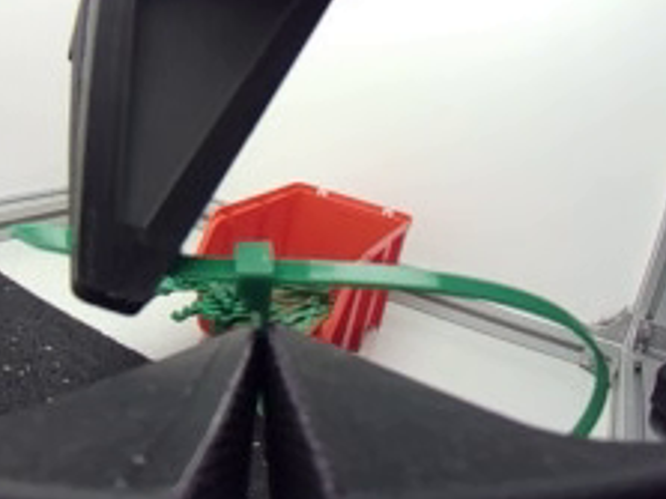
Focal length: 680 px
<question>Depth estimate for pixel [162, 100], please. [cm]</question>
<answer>9.3 cm</answer>
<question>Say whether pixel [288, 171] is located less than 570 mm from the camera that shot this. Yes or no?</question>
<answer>no</answer>
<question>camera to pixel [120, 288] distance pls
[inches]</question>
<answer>3.4 in</answer>
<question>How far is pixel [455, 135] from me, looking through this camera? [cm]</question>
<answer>79.8 cm</answer>
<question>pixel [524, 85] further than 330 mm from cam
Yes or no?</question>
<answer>yes</answer>
